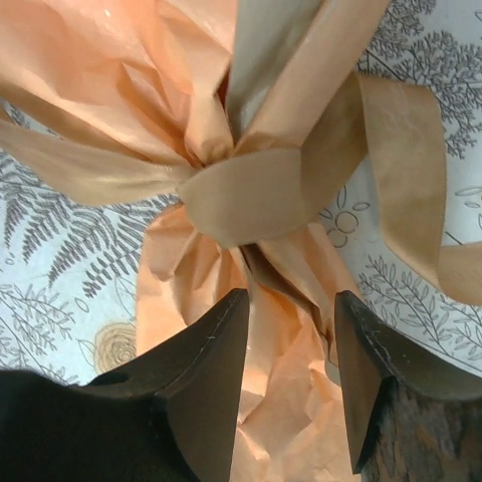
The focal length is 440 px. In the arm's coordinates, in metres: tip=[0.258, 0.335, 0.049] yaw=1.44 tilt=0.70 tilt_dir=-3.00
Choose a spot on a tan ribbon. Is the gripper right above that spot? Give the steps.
Tan ribbon: at (216, 166)
Spot straight below the gripper: (292, 297)
Gap right in the image ~ -0.017 m
Gap up in the image ~ 0.046 m
Image right, in the arm's axes = (cos(yaw), sin(yaw)) = (cos(1.44), sin(1.44)) = (0.130, 0.991)
Image up, in the arm's axes = (-sin(yaw), cos(yaw)) = (-0.991, 0.130)
Move = gap right * image right + gap up * image up = -0.017 * (0.130, 0.991) + 0.046 * (-0.991, 0.130) = (-0.048, -0.011) m
Target = tip + move = (0.258, 0.335) + (-0.048, -0.011) = (0.210, 0.324) m
Distance to move = sqrt((-0.048)**2 + (-0.011)**2) = 0.049 m
Lined up (within 0.02 m)? 0.049 >= 0.02, so no
